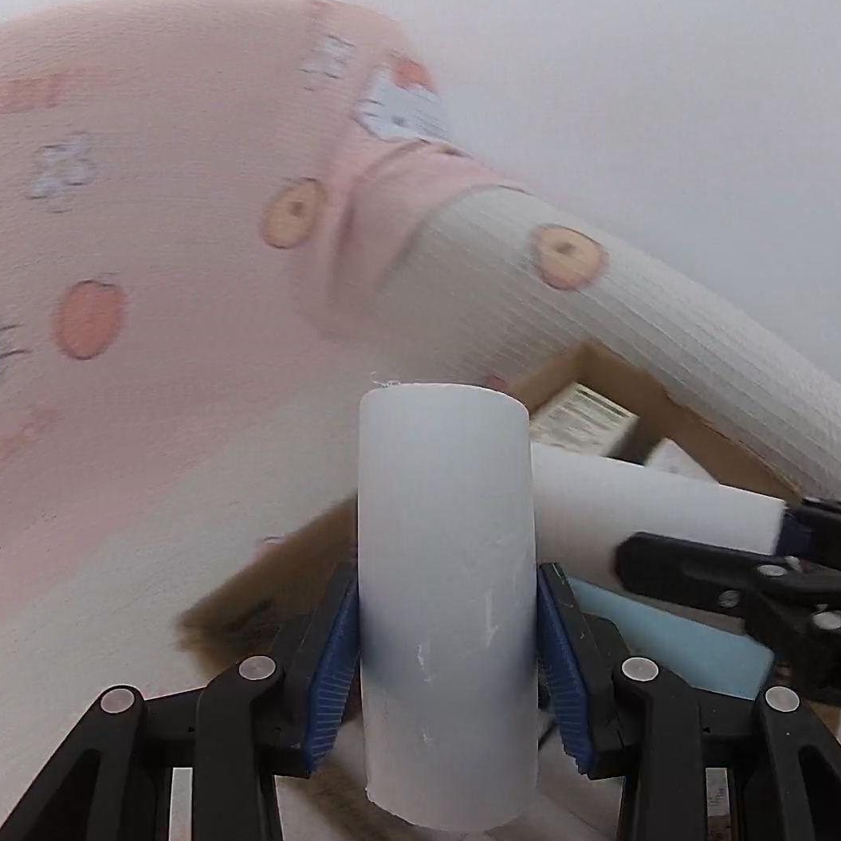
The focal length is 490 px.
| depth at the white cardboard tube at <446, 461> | 104 mm |
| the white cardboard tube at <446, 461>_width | 39 mm |
